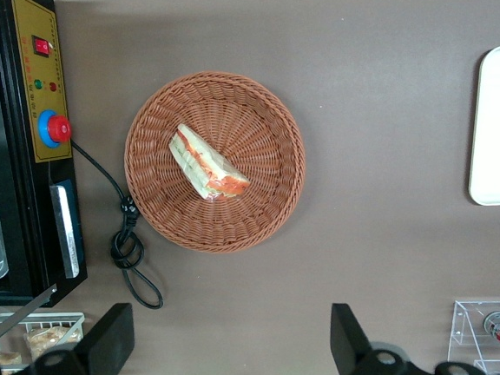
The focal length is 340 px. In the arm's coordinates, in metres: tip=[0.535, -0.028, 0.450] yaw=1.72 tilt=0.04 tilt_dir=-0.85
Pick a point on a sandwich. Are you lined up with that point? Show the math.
Sandwich: pixel (207, 165)
Going straight down, the gripper lands at: (259, 185)
Error right in the image ≈ -0.070 m
Error up in the image ≈ 0.044 m
Image right, in the arm's axes = (cos(yaw), sin(yaw)) = (cos(1.72), sin(1.72)) = (-0.149, 0.989)
Image up, in the arm's axes = (-sin(yaw), cos(yaw)) = (-0.989, -0.149)
Move = error right × image right + error up × image up = -0.070 × (-0.149, 0.989) + 0.044 × (-0.989, -0.149) = (-0.033, -0.076) m
New position = tip + move = (0.535, -0.028) + (-0.033, -0.076) = (0.502, -0.104) m
Length of the move = √((-0.033)² + (-0.076)²) = 0.083 m
Lined up (within 0.02 m)? 0.083 ≥ 0.02, so no
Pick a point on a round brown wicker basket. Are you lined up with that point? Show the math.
Round brown wicker basket: pixel (266, 207)
Going straight down, the gripper lands at: (259, 185)
Error right in the image ≈ 0.014 m
Error up in the image ≈ -0.036 m
Image right, in the arm's axes = (cos(yaw), sin(yaw)) = (cos(1.72), sin(1.72)) = (-0.149, 0.989)
Image up, in the arm's axes = (-sin(yaw), cos(yaw)) = (-0.989, -0.149)
Move = error right × image right + error up × image up = 0.014 × (-0.149, 0.989) + (-0.036) × (-0.989, -0.149) = (0.034, 0.019) m
New position = tip + move = (0.535, -0.028) + (0.034, 0.019) = (0.569, -0.009) m
Length of the move = √(0.034² + 0.019²) = 0.039 m
Lined up (within 0.02 m)? 0.039 ≥ 0.02, so no
